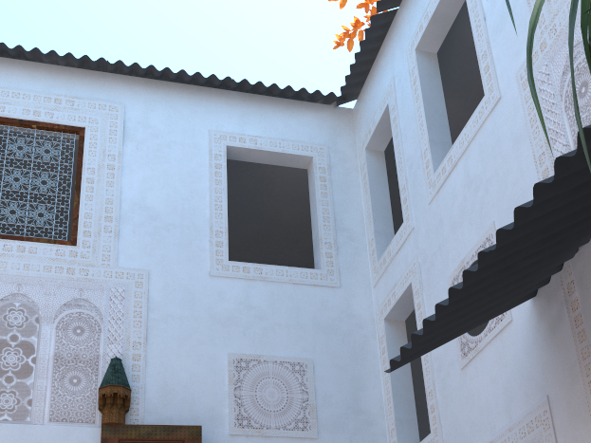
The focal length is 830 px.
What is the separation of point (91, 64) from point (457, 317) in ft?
12.9

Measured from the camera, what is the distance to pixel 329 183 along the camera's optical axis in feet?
20.3

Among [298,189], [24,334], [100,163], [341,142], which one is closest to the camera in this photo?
[24,334]

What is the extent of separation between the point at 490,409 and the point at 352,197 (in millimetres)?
2560

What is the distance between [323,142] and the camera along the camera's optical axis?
640 centimetres

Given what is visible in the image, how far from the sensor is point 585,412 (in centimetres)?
318

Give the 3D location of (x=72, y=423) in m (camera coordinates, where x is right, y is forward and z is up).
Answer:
(-1.29, 4.66, -1.15)

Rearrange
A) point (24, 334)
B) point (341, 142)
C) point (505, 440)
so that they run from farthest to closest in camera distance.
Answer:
point (341, 142)
point (24, 334)
point (505, 440)

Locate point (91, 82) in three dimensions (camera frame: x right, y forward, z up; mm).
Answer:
(-1455, 6158, 977)

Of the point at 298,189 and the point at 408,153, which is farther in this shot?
the point at 298,189

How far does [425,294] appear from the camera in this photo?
4.85m

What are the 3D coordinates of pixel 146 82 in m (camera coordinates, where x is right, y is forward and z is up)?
(-1.08, 6.29, 1.00)

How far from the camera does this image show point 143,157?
589cm

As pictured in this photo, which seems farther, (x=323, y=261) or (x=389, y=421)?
(x=323, y=261)

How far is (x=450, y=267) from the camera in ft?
15.0

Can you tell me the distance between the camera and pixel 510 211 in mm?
4001

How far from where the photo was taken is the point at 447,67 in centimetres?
640

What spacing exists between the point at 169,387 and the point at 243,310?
0.75 m

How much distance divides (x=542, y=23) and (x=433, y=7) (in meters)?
1.42

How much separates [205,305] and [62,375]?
1019mm

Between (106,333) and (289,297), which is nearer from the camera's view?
(106,333)

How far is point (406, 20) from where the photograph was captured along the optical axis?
5.75m

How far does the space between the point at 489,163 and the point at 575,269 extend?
104cm
